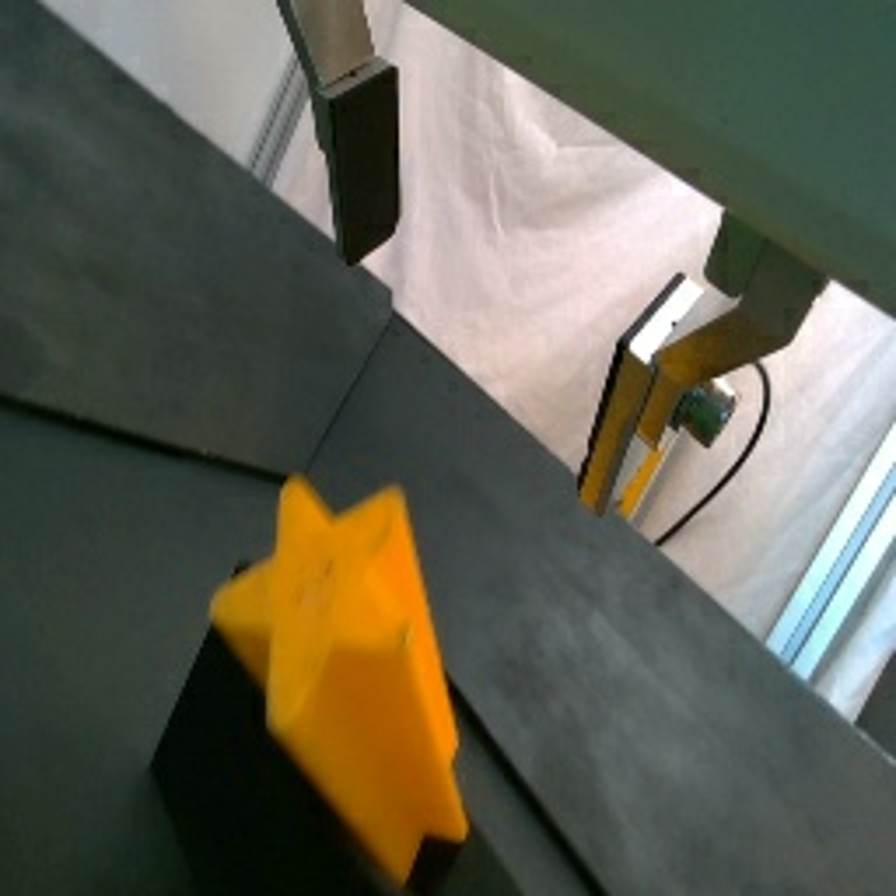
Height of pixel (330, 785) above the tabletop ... 8 cm
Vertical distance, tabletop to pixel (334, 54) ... 20 cm
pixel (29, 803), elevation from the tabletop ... 0 cm
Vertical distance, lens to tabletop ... 17 cm
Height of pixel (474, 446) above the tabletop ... 11 cm
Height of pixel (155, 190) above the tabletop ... 12 cm
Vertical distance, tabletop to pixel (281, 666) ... 10 cm
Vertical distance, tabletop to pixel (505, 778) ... 0 cm
